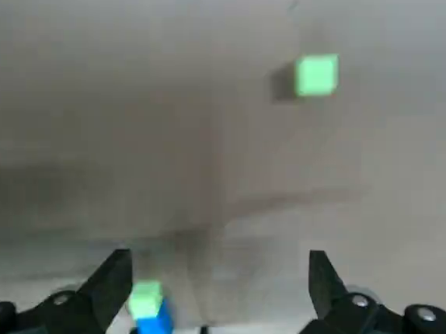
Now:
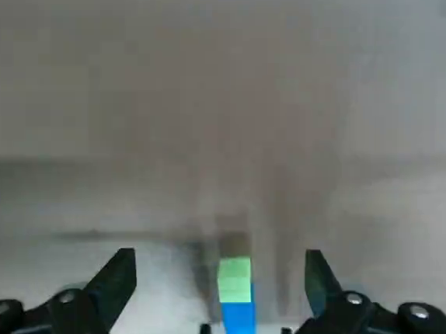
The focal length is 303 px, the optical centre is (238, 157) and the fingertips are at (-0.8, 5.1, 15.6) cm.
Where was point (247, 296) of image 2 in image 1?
[153, 312]
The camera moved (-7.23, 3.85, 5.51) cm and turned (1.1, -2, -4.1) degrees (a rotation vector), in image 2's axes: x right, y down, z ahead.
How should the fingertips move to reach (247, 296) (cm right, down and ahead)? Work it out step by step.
Same point in image 1: (153, 312)
Lens distortion: small
Corrected for the turn = (153, 312) rotated by (-1.1, 2, 4.1) degrees = (152, 312)
Shift in x = 152 - 247 = -95 px
Pixels from centre = 152 - 238 = -86 px
Depth = (focal length · move right - pixels from centre · move ahead) / shift = (303 · (-7.23) - (-86) · 5.51) / (-95) = (-2190.69 - (-473.86)) / (-95) = -1716.83 / (-95) = 18.1 cm
Right of the camera = (x - centre x) · depth / focal length = (247 - 238) · 18.1 / 303 = 0.5 cm
Down from the camera = (y - centre y) · depth / focal length = (296 - 157) · 18.1 / 303 = 8.3 cm
From the fingertips = (right, down, depth) - fingertips = (0.5, 8.3, 18.1) - (-0.8, 5.1, 15.6) = (1.3, 3.2, 2.5) cm
Is that point where the fingertips would close? no
